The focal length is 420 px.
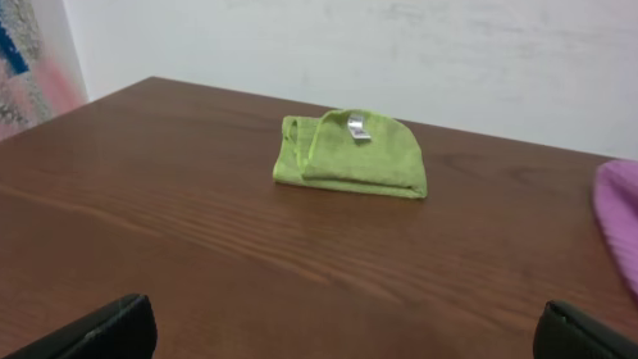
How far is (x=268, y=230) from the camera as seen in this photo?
39.9 centimetres

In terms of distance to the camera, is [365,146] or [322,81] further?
[322,81]

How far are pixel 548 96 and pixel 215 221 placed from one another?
48.1 centimetres

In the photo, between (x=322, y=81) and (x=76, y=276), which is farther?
(x=322, y=81)

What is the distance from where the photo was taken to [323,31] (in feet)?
2.110

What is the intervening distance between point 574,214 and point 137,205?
45.5cm

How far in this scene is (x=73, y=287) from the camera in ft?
1.096

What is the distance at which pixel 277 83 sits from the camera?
71.3 centimetres

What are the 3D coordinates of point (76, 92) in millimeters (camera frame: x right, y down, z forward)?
(-500, -179, 880)

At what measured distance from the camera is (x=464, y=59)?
58.7 cm

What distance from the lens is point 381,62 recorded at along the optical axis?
24.90 inches

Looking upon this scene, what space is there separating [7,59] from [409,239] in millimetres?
773

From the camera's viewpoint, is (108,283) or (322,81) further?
(322,81)

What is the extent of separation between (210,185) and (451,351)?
29.7 cm

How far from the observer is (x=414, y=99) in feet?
2.100

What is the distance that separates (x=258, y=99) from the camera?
680 millimetres

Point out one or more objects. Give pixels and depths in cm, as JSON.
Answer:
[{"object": "folded green cloth", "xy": [352, 154], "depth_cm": 46.8}]

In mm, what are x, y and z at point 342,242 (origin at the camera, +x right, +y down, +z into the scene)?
(22, 58, 384)
